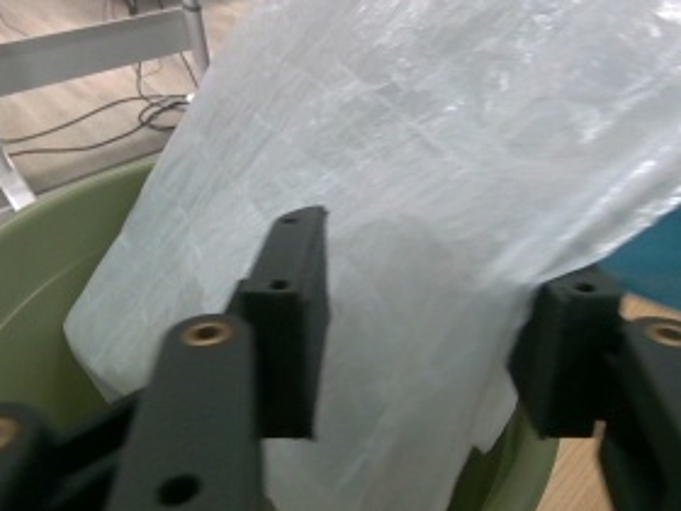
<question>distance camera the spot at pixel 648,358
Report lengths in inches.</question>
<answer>The spot at pixel 648,358 sits about 2.6in away.</answer>
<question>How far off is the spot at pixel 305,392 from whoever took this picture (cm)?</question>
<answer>Its depth is about 8.5cm.</answer>
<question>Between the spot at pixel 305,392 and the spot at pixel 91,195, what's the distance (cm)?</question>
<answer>Looks like 18.9cm.</answer>
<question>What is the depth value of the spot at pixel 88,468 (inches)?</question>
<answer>Estimated at 2.7in.</answer>
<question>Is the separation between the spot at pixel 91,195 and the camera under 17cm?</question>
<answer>No</answer>
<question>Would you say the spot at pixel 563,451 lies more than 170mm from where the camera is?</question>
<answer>Yes</answer>
